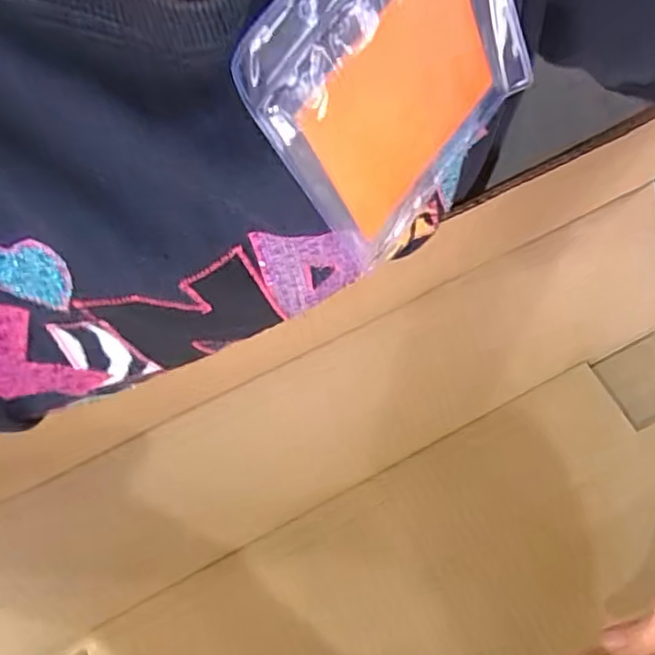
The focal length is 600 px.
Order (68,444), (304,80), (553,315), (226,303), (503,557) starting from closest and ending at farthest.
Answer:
1. (304,80)
2. (226,303)
3. (68,444)
4. (503,557)
5. (553,315)

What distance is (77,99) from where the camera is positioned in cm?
18.0

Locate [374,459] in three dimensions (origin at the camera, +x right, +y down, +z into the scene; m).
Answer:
(0.034, 0.097, 0.419)

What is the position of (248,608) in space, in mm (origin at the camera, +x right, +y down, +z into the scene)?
(-55, 193, 393)

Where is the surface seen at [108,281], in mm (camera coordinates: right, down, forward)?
(-68, -12, 207)

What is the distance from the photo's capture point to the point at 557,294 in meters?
0.431

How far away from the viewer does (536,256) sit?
0.413m

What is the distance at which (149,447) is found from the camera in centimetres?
38.4

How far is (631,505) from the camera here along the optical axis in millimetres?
392

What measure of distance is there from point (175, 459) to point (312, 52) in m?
0.277

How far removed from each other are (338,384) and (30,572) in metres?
0.228

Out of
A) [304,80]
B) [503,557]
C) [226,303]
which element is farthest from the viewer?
[503,557]

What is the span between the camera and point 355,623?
0.380 metres

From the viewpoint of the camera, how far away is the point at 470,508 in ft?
1.335

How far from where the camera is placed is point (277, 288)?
246 millimetres

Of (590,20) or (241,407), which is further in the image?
(241,407)

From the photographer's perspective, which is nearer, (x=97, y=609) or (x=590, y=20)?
(x=590, y=20)

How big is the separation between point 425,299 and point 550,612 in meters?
0.227

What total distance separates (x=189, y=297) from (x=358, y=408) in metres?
0.208

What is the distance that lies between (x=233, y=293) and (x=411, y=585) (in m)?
0.260

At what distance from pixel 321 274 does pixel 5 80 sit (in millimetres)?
113

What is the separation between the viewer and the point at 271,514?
41.2cm

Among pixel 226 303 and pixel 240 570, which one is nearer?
pixel 226 303
